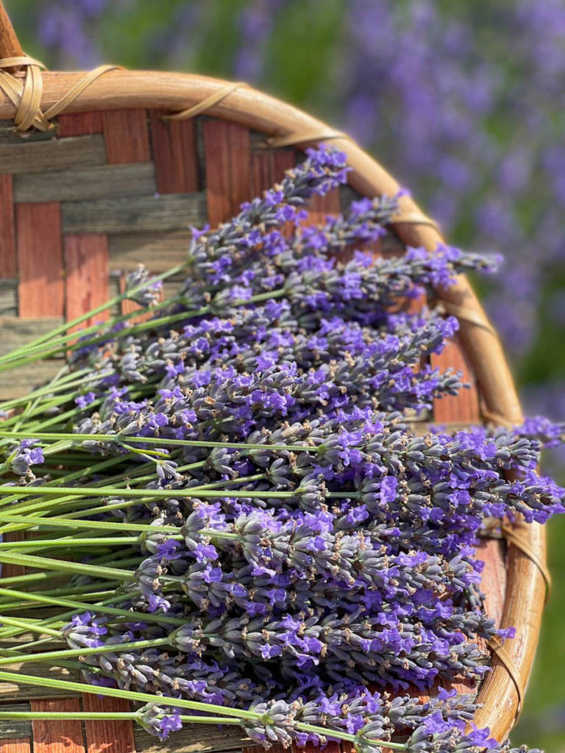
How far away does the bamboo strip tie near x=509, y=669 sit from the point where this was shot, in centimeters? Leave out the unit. 35.3
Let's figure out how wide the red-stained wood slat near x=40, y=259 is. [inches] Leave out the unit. 0.6
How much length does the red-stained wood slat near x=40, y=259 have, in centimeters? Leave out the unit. 3.9
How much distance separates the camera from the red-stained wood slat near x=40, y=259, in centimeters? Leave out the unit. 39.5
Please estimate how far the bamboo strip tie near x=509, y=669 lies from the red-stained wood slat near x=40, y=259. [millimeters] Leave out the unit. 208
